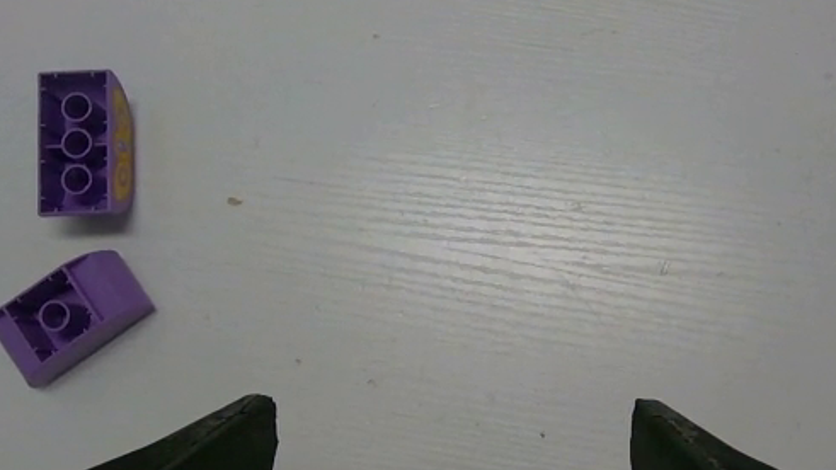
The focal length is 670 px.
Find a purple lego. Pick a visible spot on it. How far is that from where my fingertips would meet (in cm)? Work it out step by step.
Where the fingertips would meet: pixel (450, 410), depth: about 14.9 cm
Purple lego: pixel (91, 298), depth: about 28.2 cm
Forward = object depth - fingertip depth = 28.2 - 14.9 = 13.3 cm
Right of the fingertips: about -15.7 cm
Down from the fingertips: about -3.2 cm
Distance = sqrt(forward^2 + right^2 + down^2) = sqrt(13.3^2 + (-15.7)^2 + (-3.2)^2) = 20.8 cm
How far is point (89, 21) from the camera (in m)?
0.311
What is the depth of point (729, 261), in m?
0.306
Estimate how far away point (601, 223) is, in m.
0.306
